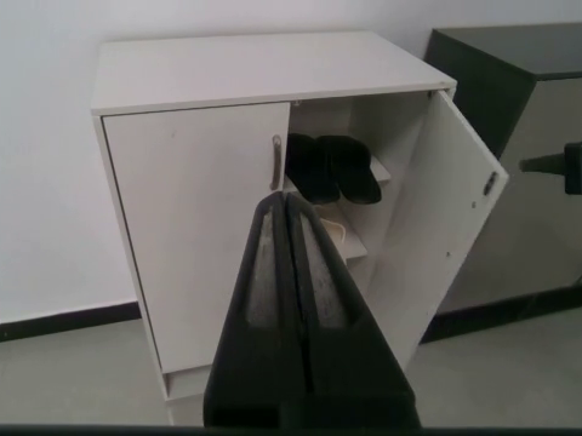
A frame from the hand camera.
Question: How far back is the spot at pixel (x=429, y=33) relative to the spot at pixel (x=229, y=277), as seen by the camera? A rough figure will do.
Answer: around 13 cm

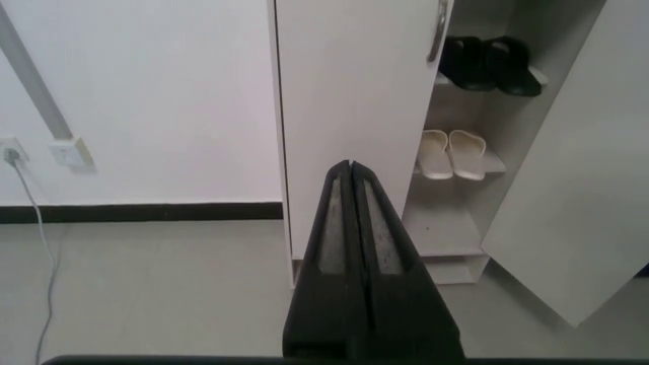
Question: How far back is the spot at pixel (x=14, y=214) relative to the spot at pixel (x=220, y=85), as seen by the camera? A rough figure will do.
Answer: around 22 cm

